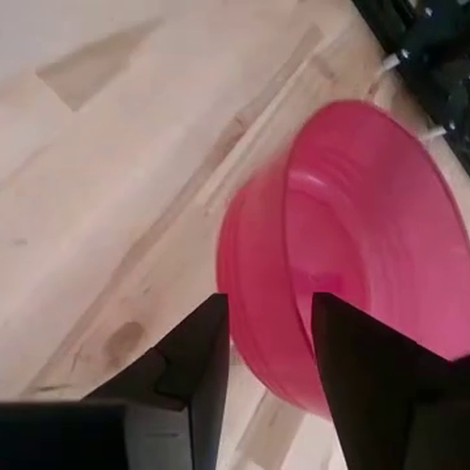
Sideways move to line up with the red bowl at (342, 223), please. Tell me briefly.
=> 3.6 centimeters right.
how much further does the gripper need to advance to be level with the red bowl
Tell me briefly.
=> 8.0 centimeters in the pointing direction.
